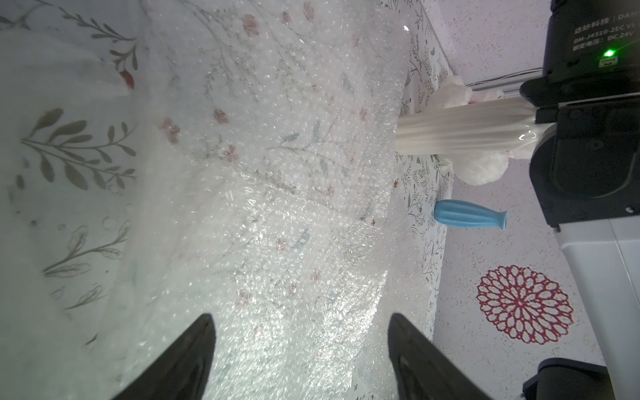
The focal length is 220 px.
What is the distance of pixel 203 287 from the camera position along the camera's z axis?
161 millimetres

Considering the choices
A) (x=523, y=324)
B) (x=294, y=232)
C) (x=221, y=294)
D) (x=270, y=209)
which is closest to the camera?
(x=221, y=294)

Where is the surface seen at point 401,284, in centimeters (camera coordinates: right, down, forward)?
(18.1, 15.2, 41.7)

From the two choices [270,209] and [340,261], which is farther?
[340,261]

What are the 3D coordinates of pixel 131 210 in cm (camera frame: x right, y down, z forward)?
(-10.0, 0.7, 12.9)

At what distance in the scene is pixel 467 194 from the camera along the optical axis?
0.67m

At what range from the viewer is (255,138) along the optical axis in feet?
0.59

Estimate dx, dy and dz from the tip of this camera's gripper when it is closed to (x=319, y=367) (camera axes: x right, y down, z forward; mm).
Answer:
(17, 135, 166)

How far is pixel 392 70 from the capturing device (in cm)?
31.3

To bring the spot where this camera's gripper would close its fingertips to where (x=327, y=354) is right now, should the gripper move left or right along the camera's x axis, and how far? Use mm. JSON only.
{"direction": "right", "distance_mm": 27}

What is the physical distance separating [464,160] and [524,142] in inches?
4.31

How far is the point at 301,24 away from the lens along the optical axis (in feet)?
0.65

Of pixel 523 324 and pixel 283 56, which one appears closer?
pixel 283 56

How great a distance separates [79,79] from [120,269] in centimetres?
9.5

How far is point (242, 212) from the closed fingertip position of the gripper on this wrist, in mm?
103

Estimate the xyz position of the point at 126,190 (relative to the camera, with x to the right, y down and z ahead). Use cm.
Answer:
(-10.1, -0.4, 12.7)

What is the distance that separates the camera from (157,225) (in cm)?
13.9

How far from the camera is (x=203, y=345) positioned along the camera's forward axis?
0.274 ft

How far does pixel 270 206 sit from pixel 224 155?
55 mm

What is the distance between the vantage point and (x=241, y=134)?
17.1cm

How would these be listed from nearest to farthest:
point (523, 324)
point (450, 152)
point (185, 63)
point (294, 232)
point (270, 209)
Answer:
1. point (185, 63)
2. point (270, 209)
3. point (294, 232)
4. point (450, 152)
5. point (523, 324)

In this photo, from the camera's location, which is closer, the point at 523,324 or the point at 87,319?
the point at 87,319

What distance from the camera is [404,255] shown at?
1.357ft

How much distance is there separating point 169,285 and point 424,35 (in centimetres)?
51.3

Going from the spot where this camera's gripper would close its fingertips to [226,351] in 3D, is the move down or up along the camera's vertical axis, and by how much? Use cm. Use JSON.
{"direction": "down", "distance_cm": 6.4}

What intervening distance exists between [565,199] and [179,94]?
267 millimetres

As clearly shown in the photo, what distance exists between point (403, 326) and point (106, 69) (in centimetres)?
18.1
